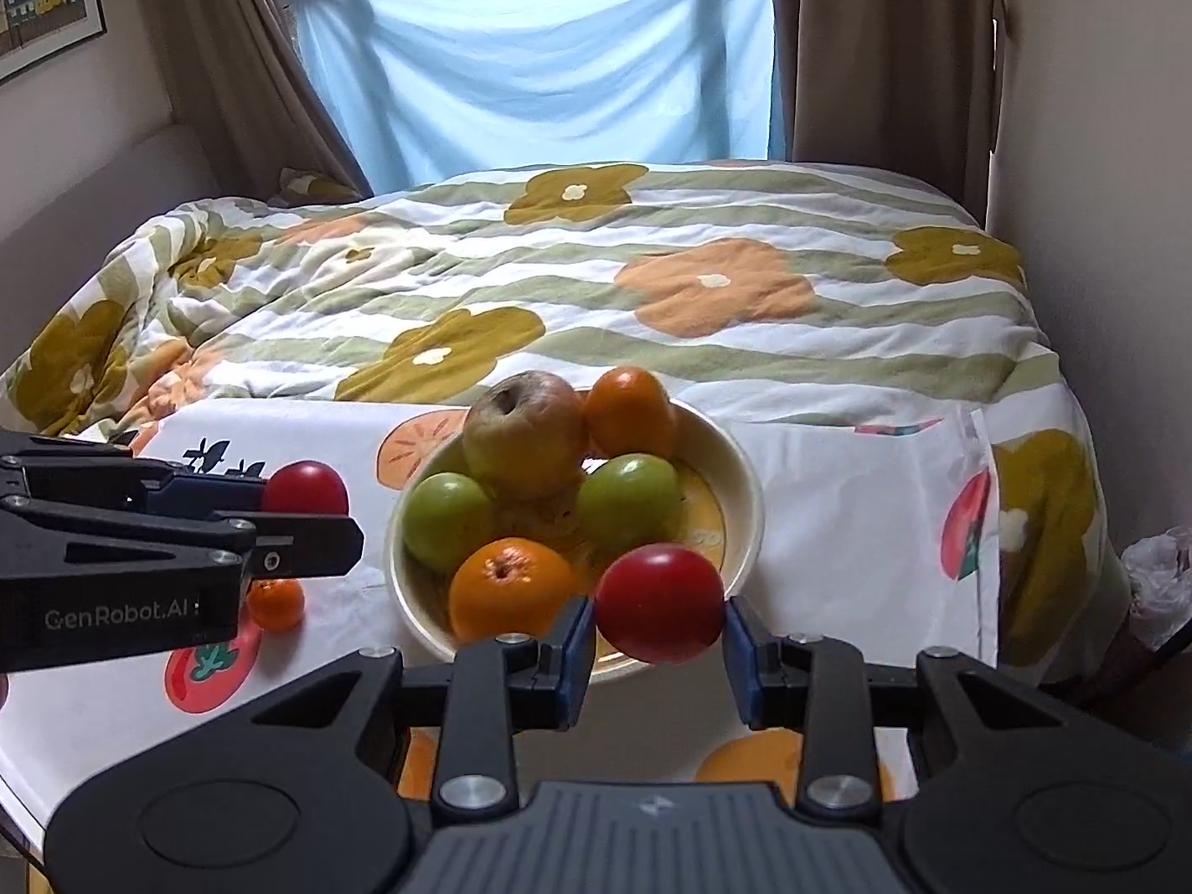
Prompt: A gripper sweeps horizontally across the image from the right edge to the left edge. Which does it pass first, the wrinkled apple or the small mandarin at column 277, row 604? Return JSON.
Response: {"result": "the wrinkled apple"}

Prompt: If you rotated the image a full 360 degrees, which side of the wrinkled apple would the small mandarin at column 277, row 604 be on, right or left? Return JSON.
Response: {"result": "left"}

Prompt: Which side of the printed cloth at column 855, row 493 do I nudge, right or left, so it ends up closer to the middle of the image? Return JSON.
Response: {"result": "right"}

